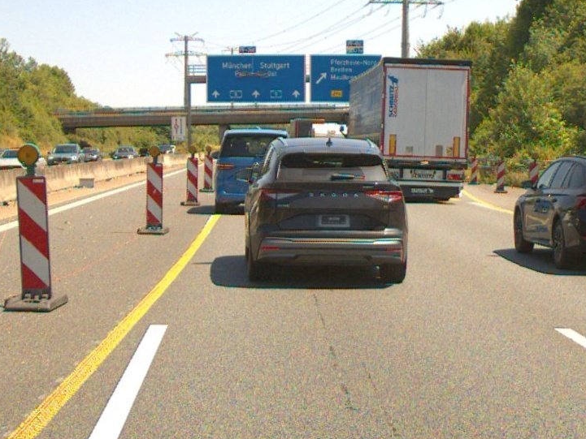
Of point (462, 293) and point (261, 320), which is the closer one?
point (261, 320)

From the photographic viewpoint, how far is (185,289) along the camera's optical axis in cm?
1411

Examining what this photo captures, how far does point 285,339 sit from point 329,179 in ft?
12.7

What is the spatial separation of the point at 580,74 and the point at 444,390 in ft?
189

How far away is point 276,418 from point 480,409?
4.09 ft

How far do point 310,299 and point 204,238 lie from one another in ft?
28.9

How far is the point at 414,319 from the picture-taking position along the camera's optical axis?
11.9 m

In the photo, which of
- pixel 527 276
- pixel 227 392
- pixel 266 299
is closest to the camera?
pixel 227 392

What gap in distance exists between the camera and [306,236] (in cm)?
1398

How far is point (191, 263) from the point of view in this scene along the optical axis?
17245 millimetres

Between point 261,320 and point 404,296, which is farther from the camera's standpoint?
point 404,296

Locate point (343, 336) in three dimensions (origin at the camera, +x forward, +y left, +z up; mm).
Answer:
(10836, -416, -914)

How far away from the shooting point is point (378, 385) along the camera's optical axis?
8.52 metres

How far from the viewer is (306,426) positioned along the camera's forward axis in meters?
7.33

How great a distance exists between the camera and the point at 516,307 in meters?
12.9

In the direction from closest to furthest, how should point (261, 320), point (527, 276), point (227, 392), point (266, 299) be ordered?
point (227, 392), point (261, 320), point (266, 299), point (527, 276)

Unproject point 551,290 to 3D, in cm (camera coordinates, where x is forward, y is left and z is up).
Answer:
(1444, -285, -74)

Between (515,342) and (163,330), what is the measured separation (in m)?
2.90

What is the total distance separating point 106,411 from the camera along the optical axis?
7.67 m

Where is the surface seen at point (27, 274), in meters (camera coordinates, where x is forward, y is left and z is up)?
(12.51, 2.51, -0.49)

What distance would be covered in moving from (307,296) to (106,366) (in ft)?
14.9

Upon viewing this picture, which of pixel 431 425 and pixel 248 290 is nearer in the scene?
pixel 431 425

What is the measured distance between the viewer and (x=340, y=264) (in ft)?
46.7
